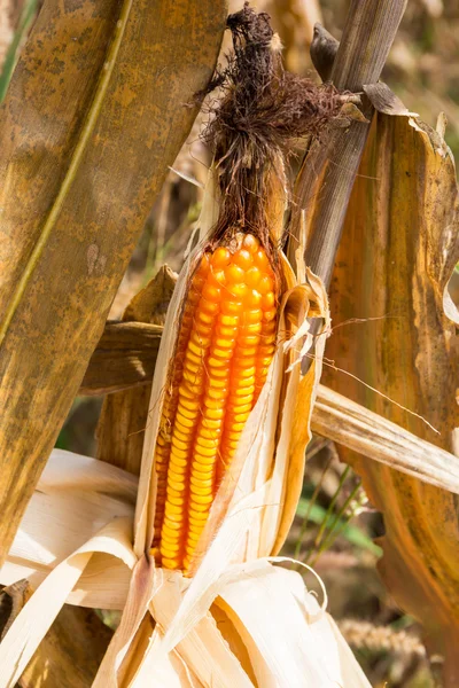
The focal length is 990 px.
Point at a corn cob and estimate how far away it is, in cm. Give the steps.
Location: (212, 388)
Edge pixels: (166, 567), (249, 234)
Span in pixels = √((249 − 166)² + (567 − 234)²) = 343 px
Physical span ≈ 16.0 cm
Distance from the camera = focal length × physical span ÷ span in pixels = 990 × 16.0 ÷ 343 = 46.2 cm
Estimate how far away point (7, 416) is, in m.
0.48
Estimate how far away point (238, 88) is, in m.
0.43
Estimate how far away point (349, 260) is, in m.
0.54
